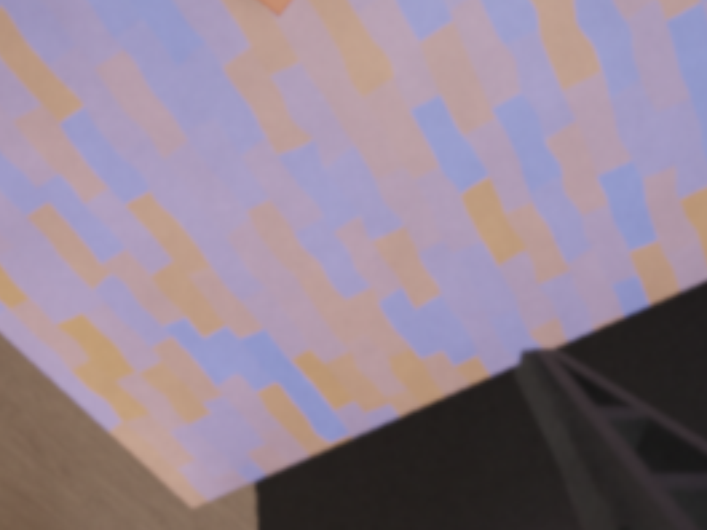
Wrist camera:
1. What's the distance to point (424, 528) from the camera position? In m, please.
0.620 metres
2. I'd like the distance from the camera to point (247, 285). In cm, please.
46.4 centimetres
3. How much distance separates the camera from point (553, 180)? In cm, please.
45.8 centimetres
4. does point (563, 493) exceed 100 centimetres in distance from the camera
nope
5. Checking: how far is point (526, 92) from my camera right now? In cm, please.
42.3 centimetres
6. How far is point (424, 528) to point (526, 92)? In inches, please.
14.7 inches
